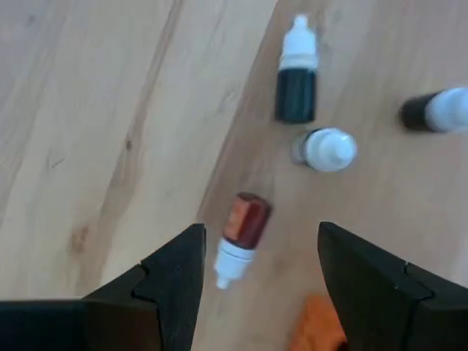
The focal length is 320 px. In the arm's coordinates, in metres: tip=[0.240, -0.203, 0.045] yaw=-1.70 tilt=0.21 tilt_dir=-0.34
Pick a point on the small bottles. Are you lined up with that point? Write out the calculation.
Small bottles: at (296, 70)
Where the gripper would land: (247, 205)
Error right in the image ≈ 0.021 m
Error up in the image ≈ 0.062 m
Image right, in the arm's axes = (cos(yaw), sin(yaw)) = (cos(-1.70), sin(-1.70)) = (-0.129, -0.992)
Image up, in the arm's axes = (-sin(yaw), cos(yaw)) = (0.992, -0.129)
Move = error right × image right + error up × image up = 0.021 × (-0.129, -0.992) + 0.062 × (0.992, -0.129) = (0.059, -0.029) m
Goal = tip + move = (0.240, -0.203) + (0.059, -0.029) = (0.299, -0.232) m
Length of the move = √(0.059² + (-0.029)²) = 0.066 m
Lined up (within 0.02 m)? 0.066 ≥ 0.02, so no
